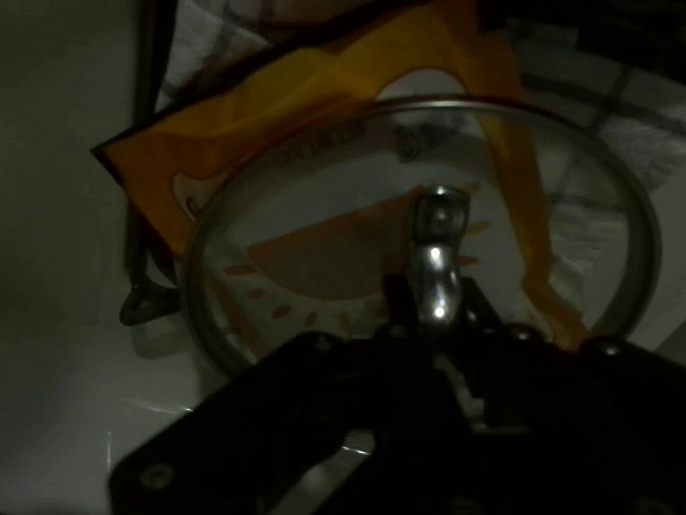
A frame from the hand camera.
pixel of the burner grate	no burner grate in this image
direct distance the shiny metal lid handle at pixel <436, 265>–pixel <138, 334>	0.235 meters
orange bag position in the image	<294, 82>
